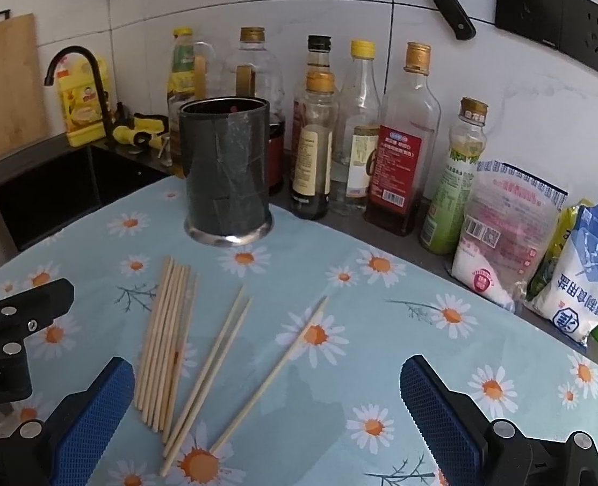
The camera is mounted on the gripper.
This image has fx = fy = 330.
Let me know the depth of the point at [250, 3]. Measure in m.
0.458 metres
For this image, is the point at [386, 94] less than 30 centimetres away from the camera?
no
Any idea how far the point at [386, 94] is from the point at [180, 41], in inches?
15.9 inches
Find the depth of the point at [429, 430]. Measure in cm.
8.6 centimetres
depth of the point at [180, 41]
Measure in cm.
51.8 centimetres
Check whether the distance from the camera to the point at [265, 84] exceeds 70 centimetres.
no
